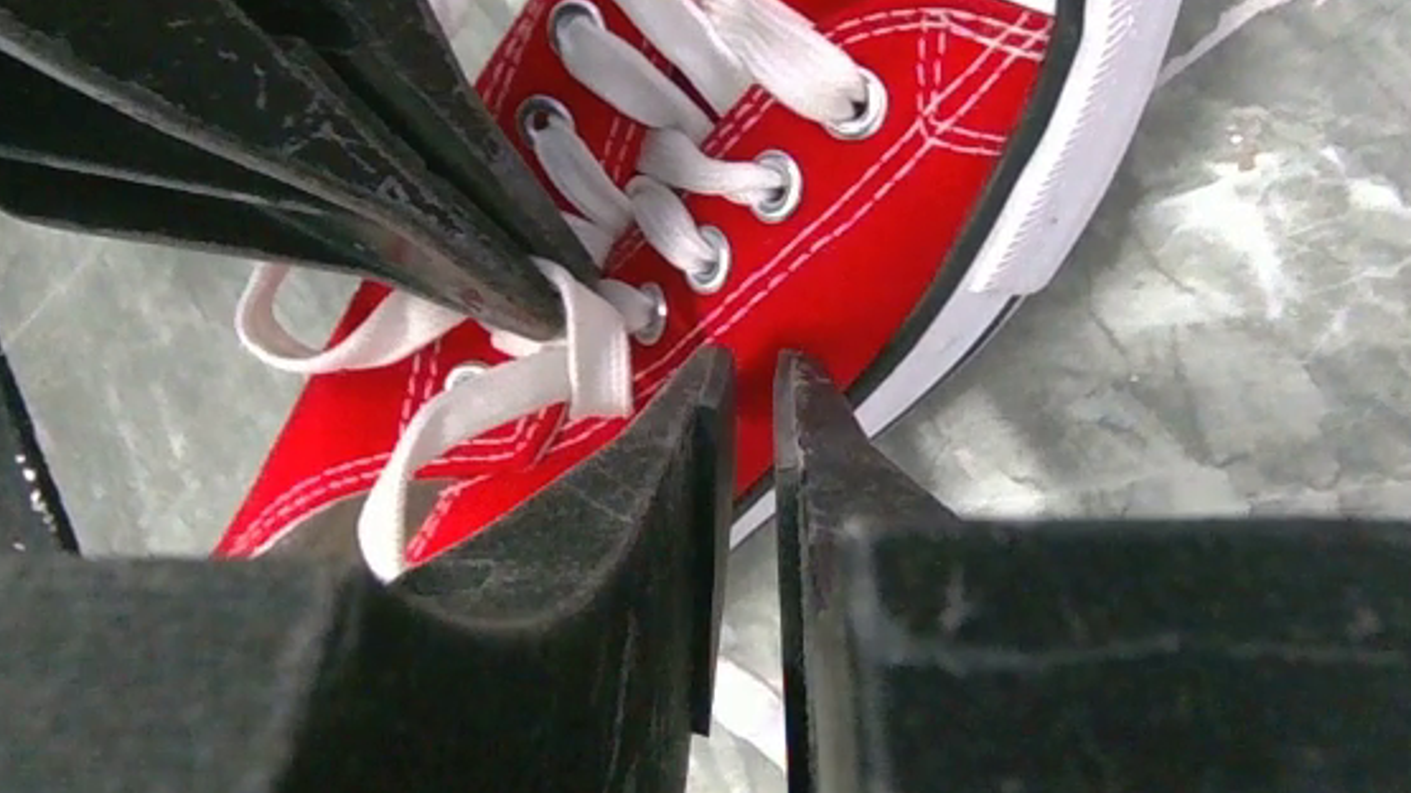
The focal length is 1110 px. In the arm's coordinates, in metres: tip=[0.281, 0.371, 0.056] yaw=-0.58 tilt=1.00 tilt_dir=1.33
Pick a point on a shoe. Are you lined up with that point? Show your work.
Shoe: at (819, 74)
Spot straight below the gripper: (884, 362)
Gap right in the image ≈ 0.011 m, after correcting for the viewing angle (in raw pixels, the point is left of the landing spot)
Gap up in the image ≈ 0.040 m
Image right, in the arm's axes = (cos(yaw), sin(yaw)) = (cos(-0.58), sin(-0.58)) = (0.836, -0.548)
Image up, in the arm's axes = (-sin(yaw), cos(yaw)) = (0.548, 0.836)
Move = gap right × image right + gap up × image up = 0.011 × (0.836, -0.548) + 0.040 × (0.548, 0.836) = (0.031, 0.027) m
Goal = tip + move = (0.281, 0.371) + (0.031, 0.027) = (0.312, 0.398) m
Length of the move = √(0.031² + 0.027²) = 0.041 m
Lined up (within 0.02 m)? 0.041 ≥ 0.02, so no
